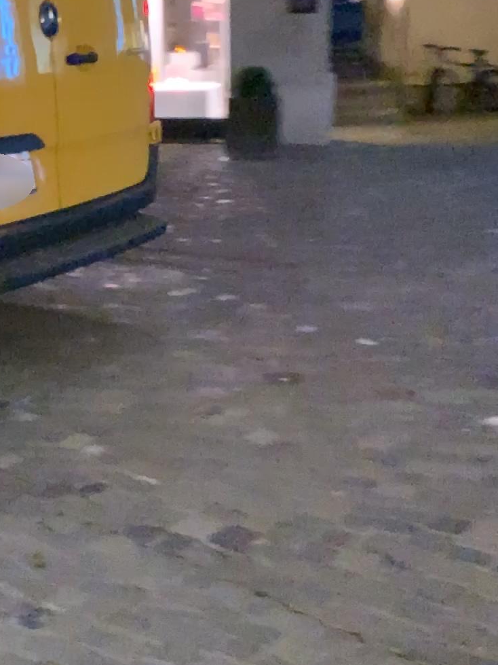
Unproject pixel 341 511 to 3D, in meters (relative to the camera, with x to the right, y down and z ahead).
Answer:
(0.26, 0.49, 2.98)

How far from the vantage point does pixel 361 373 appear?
13.3 feet

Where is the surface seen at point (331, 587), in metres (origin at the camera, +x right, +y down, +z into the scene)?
(0.20, 0.62, 2.61)

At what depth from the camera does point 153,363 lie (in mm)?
4181

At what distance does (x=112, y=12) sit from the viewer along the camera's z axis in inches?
161

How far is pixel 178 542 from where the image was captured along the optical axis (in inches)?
112

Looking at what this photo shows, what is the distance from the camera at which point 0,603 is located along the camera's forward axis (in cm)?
251

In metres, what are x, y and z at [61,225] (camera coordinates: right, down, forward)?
(-0.69, -0.39, 4.00)

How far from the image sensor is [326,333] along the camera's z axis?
4.55 m

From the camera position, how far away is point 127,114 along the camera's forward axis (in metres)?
4.18

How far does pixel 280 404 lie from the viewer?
3.75 m

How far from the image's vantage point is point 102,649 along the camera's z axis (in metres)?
2.34
